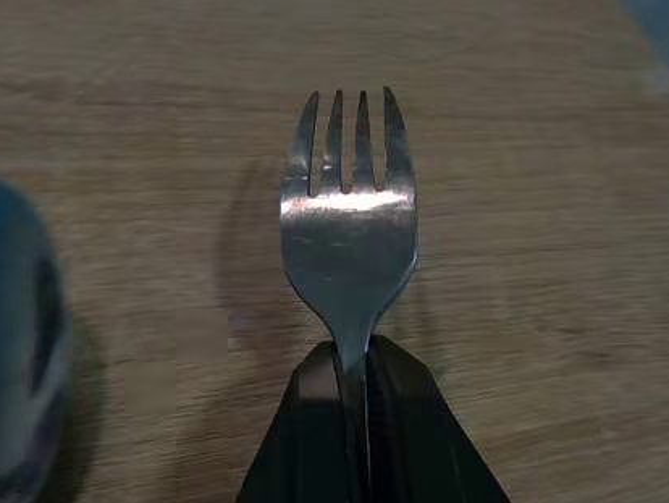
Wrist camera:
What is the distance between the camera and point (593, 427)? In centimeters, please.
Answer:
15.3 centimeters
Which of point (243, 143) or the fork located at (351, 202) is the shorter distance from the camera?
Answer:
the fork located at (351, 202)
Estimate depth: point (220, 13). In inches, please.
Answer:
7.7 inches
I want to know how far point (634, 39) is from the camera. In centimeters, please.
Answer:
27.5 centimeters
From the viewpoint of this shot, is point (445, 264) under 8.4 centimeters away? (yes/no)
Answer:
no
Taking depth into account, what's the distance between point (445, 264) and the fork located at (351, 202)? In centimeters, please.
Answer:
5.1 centimeters
